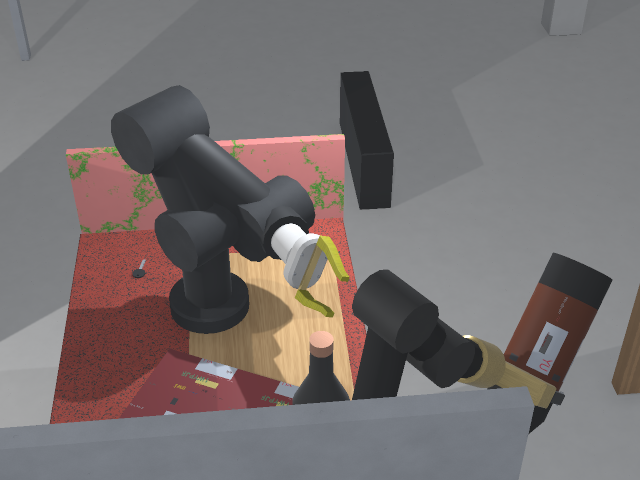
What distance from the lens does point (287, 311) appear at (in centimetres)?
161.6

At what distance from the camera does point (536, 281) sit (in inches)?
117.37

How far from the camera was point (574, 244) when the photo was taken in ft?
10.274

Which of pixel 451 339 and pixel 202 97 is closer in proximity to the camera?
pixel 451 339

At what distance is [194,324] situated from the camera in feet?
5.106

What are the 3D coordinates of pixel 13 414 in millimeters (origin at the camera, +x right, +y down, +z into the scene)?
(-848, 483, 2542)

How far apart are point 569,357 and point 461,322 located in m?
1.771

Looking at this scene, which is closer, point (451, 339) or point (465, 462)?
point (465, 462)

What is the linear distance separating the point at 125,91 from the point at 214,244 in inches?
104.46

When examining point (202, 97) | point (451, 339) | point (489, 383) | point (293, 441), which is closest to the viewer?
point (293, 441)

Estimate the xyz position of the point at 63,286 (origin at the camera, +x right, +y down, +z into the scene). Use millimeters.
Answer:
(-827, 150, 2961)

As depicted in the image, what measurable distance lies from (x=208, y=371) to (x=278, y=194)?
30.7 centimetres

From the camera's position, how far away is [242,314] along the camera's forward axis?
1.586 m

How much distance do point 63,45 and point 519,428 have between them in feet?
13.056

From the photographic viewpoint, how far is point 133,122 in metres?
1.390

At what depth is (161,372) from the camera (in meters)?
1.468

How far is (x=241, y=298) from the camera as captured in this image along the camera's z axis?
1.590 metres

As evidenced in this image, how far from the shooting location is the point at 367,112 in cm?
335.4

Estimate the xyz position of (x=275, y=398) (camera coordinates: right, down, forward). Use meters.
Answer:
(-0.069, 0.246, 1.425)

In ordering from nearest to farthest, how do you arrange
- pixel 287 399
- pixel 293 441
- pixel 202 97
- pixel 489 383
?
pixel 293 441
pixel 489 383
pixel 287 399
pixel 202 97

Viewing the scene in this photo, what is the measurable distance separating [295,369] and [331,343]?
15.35 inches

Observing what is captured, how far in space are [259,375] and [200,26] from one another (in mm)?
3276

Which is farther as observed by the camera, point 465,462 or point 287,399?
point 287,399
